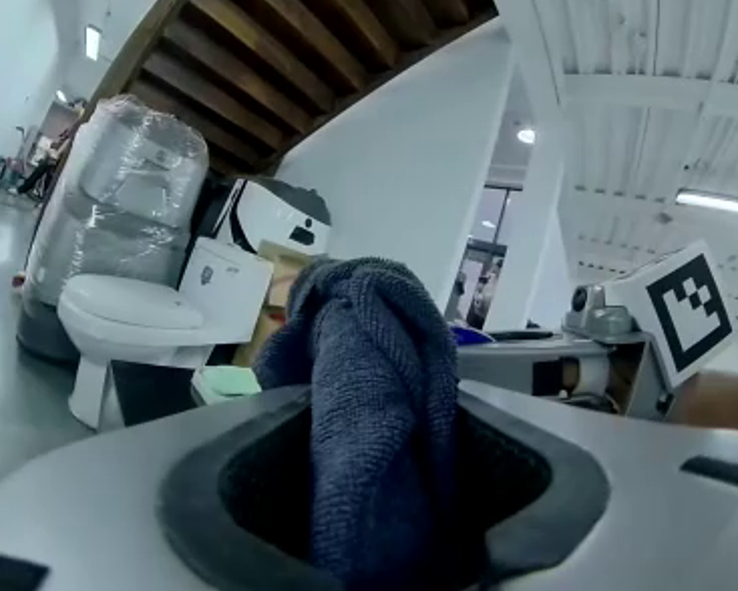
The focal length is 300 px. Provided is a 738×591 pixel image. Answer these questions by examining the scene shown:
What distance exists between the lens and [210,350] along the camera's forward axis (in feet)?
3.84

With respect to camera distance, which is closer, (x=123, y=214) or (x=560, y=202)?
(x=123, y=214)

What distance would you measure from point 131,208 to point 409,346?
129.2 centimetres

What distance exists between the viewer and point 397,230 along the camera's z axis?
1.52 metres

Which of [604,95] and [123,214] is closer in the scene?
[123,214]

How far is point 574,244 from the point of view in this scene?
14.708 ft

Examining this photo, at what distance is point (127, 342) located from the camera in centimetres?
74.3

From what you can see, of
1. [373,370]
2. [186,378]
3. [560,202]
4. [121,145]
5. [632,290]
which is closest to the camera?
[373,370]

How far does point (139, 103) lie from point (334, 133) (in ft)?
4.34

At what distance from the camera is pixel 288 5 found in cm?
112.0

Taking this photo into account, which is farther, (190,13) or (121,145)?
(190,13)

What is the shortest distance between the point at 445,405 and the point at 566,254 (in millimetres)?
5988

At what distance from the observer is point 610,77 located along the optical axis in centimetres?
133.1

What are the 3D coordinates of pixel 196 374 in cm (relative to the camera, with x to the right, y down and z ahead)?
(-22.3, 11.0, 37.2)

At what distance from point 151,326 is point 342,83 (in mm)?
1787

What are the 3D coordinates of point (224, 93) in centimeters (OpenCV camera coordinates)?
(-100.1, -131.8, 164.0)

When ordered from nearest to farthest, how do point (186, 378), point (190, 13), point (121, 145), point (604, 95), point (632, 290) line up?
point (632, 290), point (186, 378), point (121, 145), point (190, 13), point (604, 95)

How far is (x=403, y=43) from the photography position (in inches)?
57.22

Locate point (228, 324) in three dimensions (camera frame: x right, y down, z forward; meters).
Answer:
(-0.498, 0.115, 1.044)

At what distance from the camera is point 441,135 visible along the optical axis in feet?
4.76

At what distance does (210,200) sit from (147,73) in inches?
38.63

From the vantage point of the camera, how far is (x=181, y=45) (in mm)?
1188

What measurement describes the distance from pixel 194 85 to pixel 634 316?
2278 millimetres
